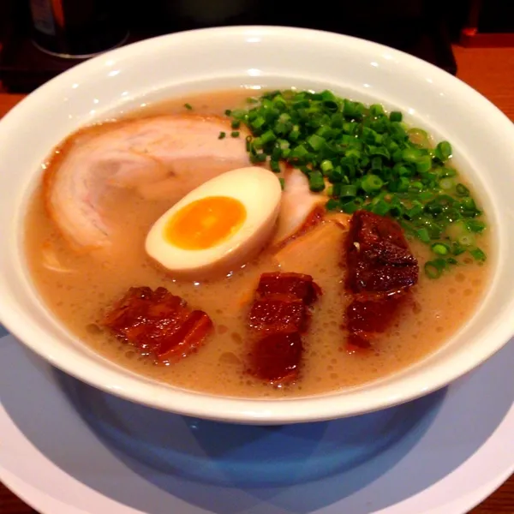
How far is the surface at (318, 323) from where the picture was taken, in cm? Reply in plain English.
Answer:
35 centimetres.
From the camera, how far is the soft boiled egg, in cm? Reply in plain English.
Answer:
Looks like 37 centimetres.
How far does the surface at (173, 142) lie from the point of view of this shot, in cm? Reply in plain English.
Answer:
Around 42 centimetres.
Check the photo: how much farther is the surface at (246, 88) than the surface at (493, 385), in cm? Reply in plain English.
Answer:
That's about 10 centimetres.
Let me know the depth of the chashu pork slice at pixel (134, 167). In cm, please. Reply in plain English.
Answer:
Estimated at 41 centimetres.
